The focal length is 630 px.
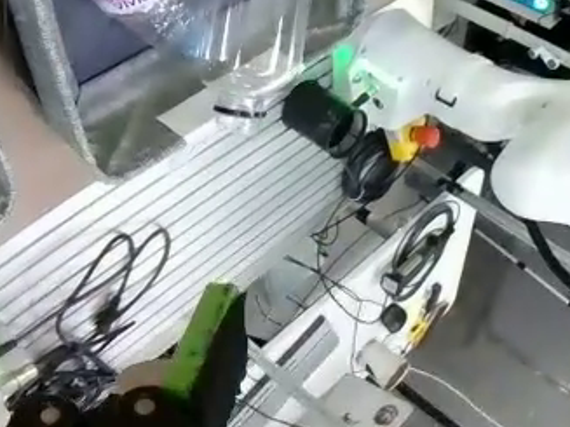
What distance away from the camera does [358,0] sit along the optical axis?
0.575 meters

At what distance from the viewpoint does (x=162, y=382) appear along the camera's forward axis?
114 mm

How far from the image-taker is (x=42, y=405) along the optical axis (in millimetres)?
104

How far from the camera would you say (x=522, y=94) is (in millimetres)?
874

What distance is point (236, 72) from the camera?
0.609 m

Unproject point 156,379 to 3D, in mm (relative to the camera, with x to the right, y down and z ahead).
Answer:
(-25, 31, 115)

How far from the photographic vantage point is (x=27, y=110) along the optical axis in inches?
18.80

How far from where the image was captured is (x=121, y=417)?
0.341 feet

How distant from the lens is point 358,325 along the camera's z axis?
1.401m

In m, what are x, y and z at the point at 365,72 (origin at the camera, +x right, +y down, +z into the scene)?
(0.125, -0.225, 0.979)

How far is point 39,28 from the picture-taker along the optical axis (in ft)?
1.252
